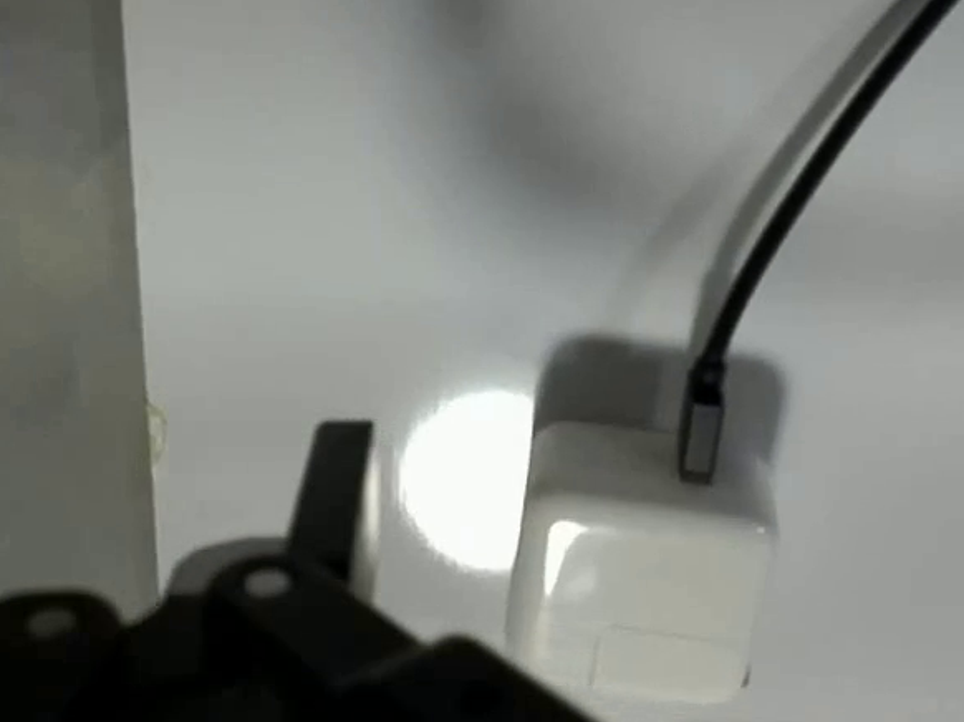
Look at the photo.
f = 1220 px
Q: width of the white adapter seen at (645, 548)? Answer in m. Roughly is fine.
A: 0.04 m.
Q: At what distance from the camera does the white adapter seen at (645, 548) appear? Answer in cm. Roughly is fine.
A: 21 cm.
